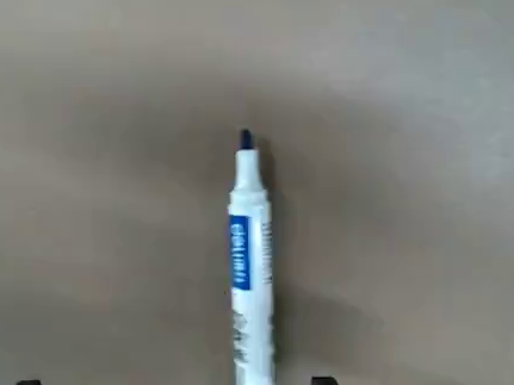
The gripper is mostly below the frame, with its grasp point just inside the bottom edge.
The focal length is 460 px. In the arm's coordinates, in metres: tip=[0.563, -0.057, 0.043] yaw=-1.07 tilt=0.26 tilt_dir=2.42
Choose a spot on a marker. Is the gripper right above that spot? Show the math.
Marker: pixel (251, 303)
Spot straight below the gripper: (209, 332)
Error right in the image: about 0.019 m
Error up in the image: about 0.018 m
Image right, in the arm's axes = (cos(yaw), sin(yaw)) = (cos(-1.07), sin(-1.07)) = (0.480, -0.877)
Image up, in the arm's axes = (-sin(yaw), cos(yaw)) = (0.877, 0.480)
Move = error right * image right + error up * image up = 0.019 * (0.480, -0.877) + 0.018 * (0.877, 0.480) = (0.025, -0.008) m
Goal = tip + move = (0.563, -0.057) + (0.025, -0.008) = (0.588, -0.065) m
Length of the move = sqrt(0.025^2 + (-0.008)^2) = 0.026 m
Lined up (within 0.02 m)? 0.026 >= 0.02, so no
